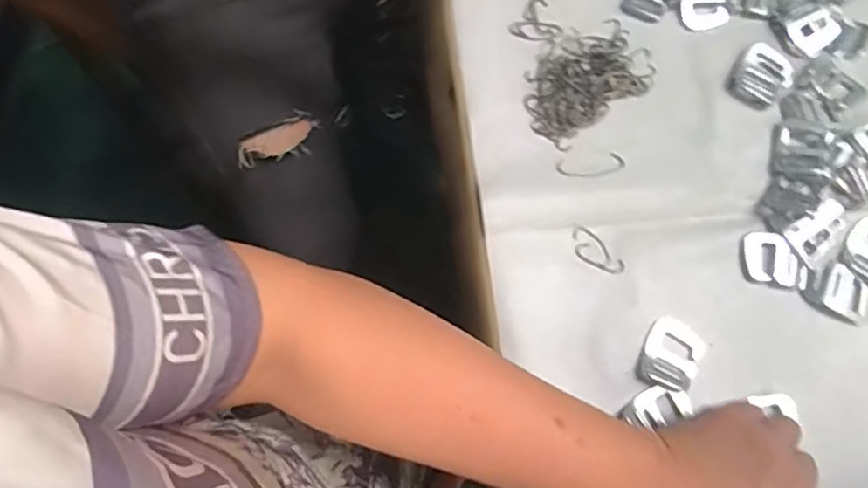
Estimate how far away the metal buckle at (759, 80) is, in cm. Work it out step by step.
Edge pixels: (778, 51), (741, 103)
Real size ≈ 4.8 cm
Size in pixels = √((778 − 741)² + (103 − 51)²) = 64 px
Focal length ≈ 600 px
Distance from the camera = focal length × real size / size in pixels = 600 × 4.8 / 64 = 45.0 cm
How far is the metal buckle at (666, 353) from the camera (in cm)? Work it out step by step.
Edge pixels: (678, 319), (653, 384)
Real size ≈ 4.6 cm
Size in pixels = √((678 − 653)² + (384 − 319)²) = 70 px
Distance from the camera = focal length × real size / size in pixels = 600 × 4.6 / 70 = 39.4 cm
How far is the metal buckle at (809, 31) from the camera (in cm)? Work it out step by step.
Edge pixels: (785, 42), (839, 22)
Real size ≈ 4.4 cm
Size in pixels = √((839 − 785)² + (42 − 22)²) = 58 px
Distance from the camera = focal length × real size / size in pixels = 600 × 4.4 / 58 = 45.5 cm
